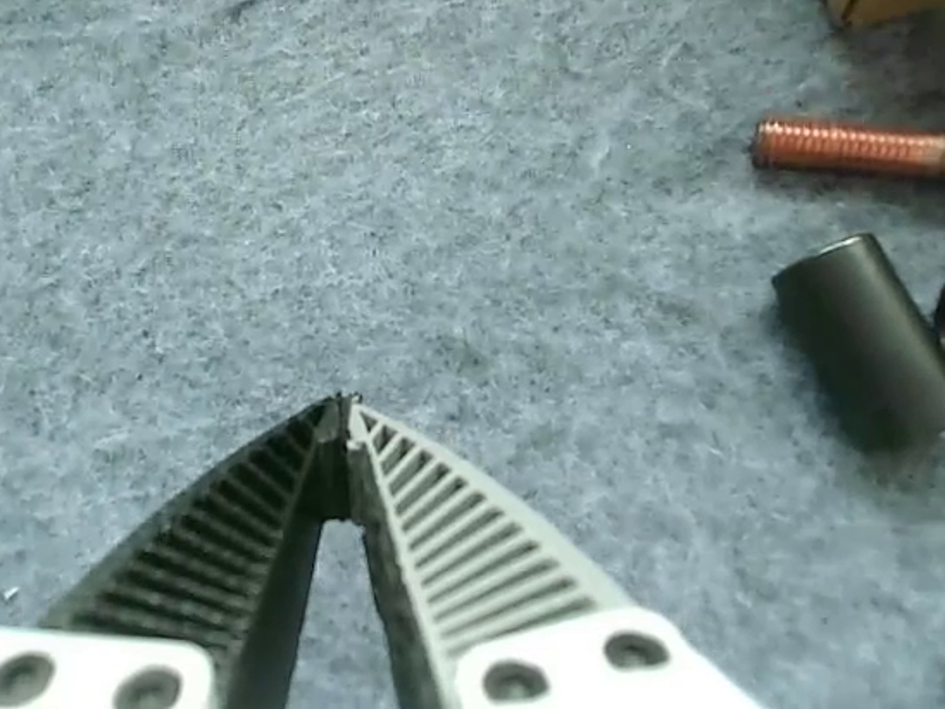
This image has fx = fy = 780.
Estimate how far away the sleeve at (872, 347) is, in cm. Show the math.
Real size ≈ 3.4 cm
Endpoints: (819, 251), (927, 445)
Apparent size = √((927 − 819)² + (445 − 251)²) = 222 px
Depth = focal length × real size ÷ apparent size = 780 × 3.4 ÷ 222 = 11.9 cm
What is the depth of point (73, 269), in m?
0.176
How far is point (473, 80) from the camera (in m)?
0.166
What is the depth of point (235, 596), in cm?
8.4
